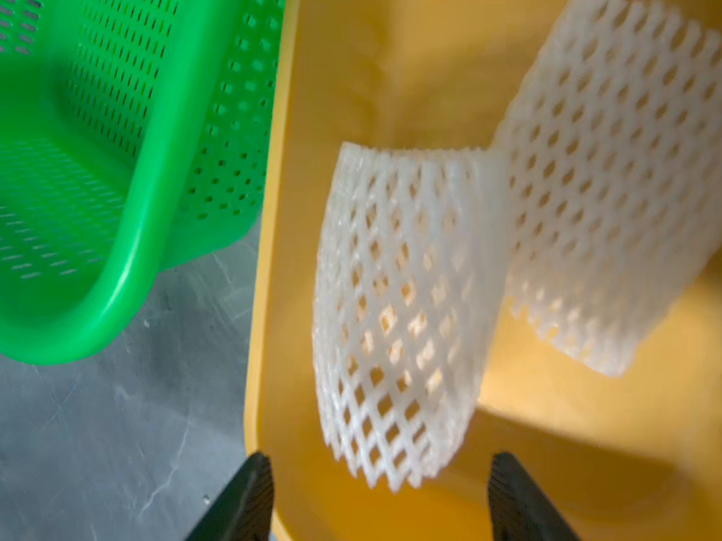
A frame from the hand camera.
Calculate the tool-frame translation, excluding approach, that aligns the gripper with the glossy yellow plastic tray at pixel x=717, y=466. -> In the gripper's own frame, pointing the fingers straight at the glossy yellow plastic tray at pixel x=717, y=466 calls for a shift of 11.8 cm right and 3.8 cm down.
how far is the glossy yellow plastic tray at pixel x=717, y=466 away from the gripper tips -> 12.8 cm in a straight line.
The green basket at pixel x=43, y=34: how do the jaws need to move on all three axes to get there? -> 21.8 cm left, 8.2 cm up and 23.4 cm forward in the gripper frame.
